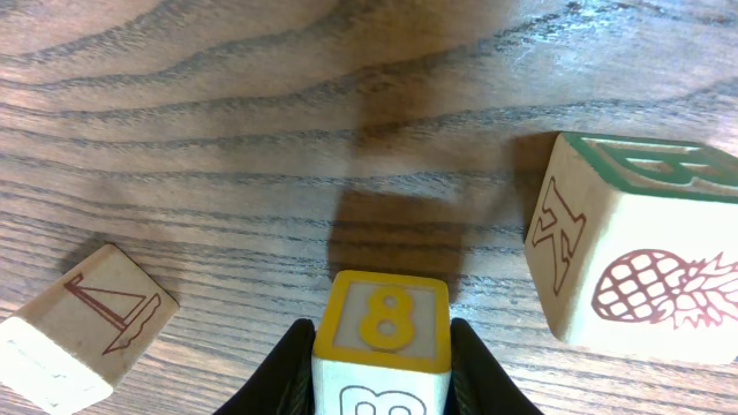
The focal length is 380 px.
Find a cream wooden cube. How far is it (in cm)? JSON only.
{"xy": [77, 336], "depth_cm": 9.3}
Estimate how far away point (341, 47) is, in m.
0.076
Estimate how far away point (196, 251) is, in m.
0.108
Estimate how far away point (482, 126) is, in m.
0.079
